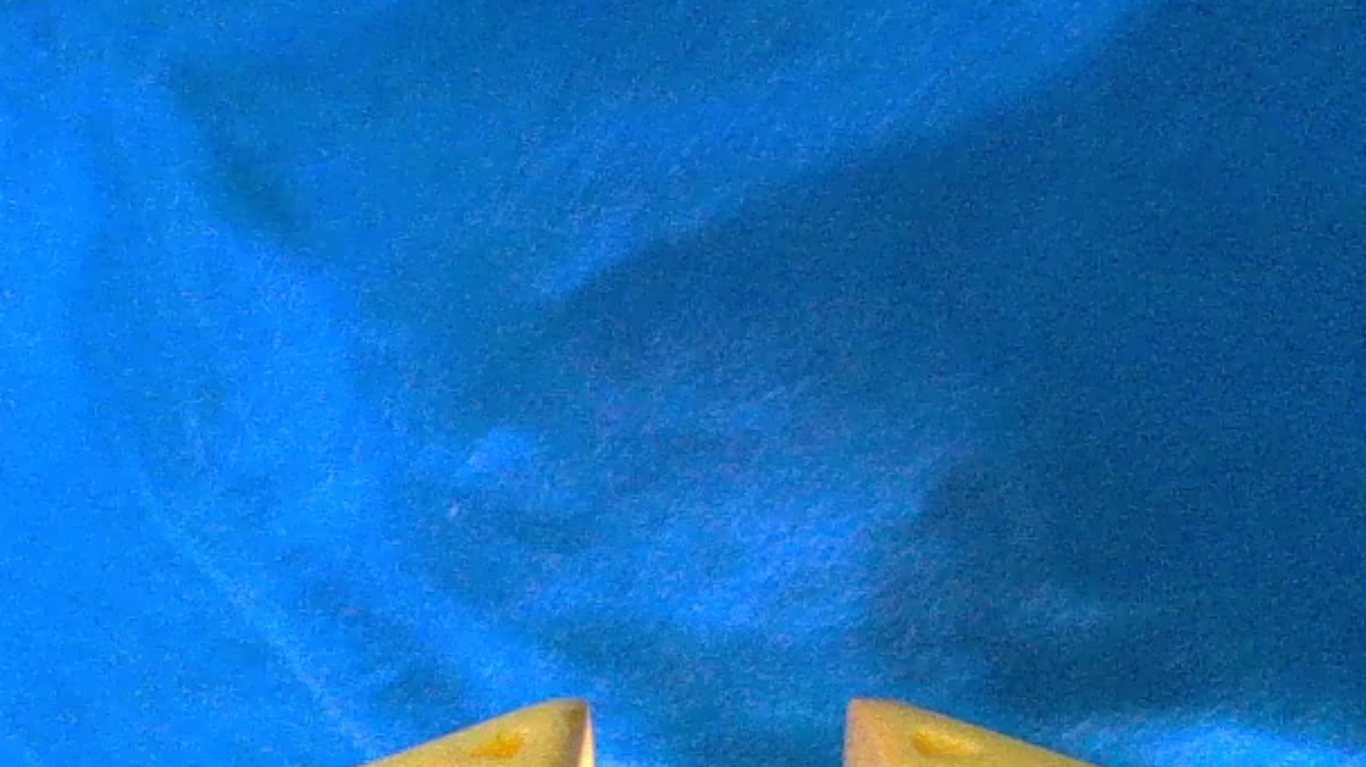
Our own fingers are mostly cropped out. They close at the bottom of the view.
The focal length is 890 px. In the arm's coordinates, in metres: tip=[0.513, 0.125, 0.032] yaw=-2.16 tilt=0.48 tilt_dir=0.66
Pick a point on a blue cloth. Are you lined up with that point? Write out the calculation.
Blue cloth: at (716, 300)
Where the gripper would land: (777, 665)
Offset right in the image ≈ -0.008 m
Offset up in the image ≈ 0.044 m
Image right, in the arm's axes = (cos(yaw), sin(yaw)) = (cos(-2.16), sin(-2.16)) = (-0.556, -0.831)
Image up, in the arm's axes = (-sin(yaw), cos(yaw)) = (0.831, -0.556)
Move = offset right · image right + offset up · image up = -0.008 · (-0.556, -0.831) + 0.044 · (0.831, -0.556) = (0.041, -0.018) m
New position = tip + move = (0.513, 0.125) + (0.041, -0.018) = (0.554, 0.107) m
Distance to move = √(0.041² + (-0.018)²) = 0.045 m
Lined up (within 0.02 m)? 0.045 ≥ 0.02, so no
